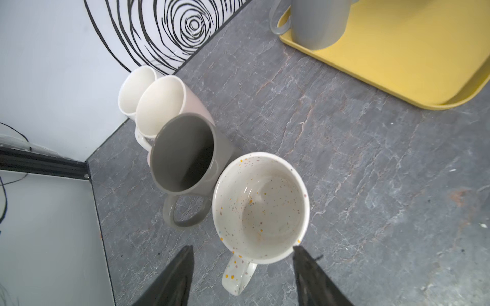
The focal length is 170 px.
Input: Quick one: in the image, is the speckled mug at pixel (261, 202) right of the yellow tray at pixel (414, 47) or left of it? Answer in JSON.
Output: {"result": "left"}
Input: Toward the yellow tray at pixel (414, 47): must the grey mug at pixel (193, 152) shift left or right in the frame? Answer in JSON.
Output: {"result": "right"}
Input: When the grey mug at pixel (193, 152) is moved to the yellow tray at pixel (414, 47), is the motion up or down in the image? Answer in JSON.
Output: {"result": "up"}
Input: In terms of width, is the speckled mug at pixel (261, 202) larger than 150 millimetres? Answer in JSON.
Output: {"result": false}
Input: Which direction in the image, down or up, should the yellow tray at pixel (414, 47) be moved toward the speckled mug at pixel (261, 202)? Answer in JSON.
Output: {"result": "down"}
